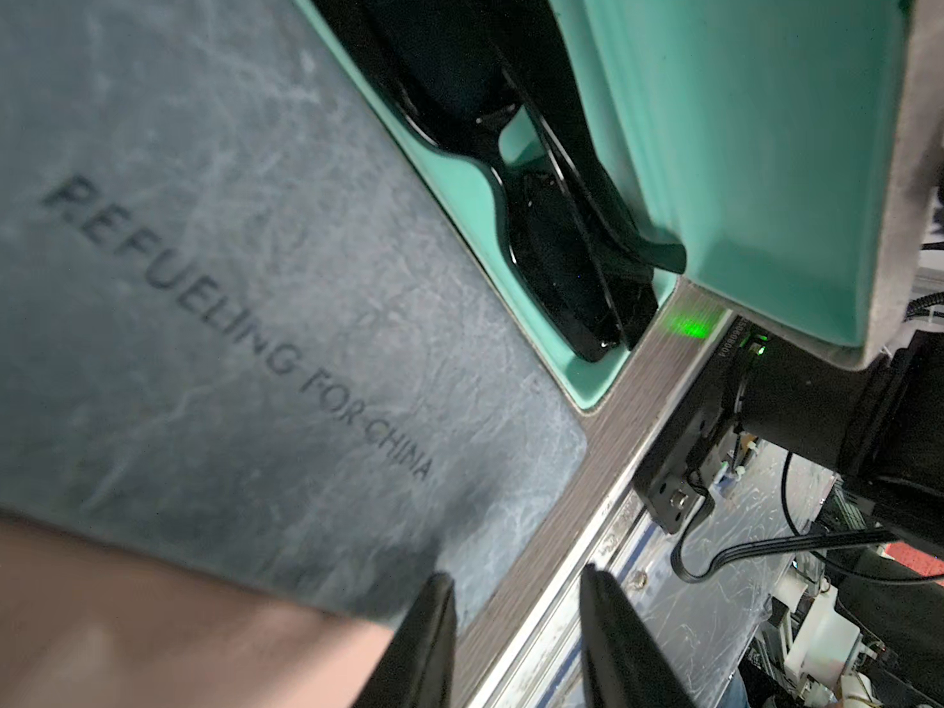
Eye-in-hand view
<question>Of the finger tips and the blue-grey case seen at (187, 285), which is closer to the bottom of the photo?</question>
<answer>the finger tips</answer>
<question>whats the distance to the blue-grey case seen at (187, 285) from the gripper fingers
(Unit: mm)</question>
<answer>83mm</answer>
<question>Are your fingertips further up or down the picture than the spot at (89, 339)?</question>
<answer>down</answer>
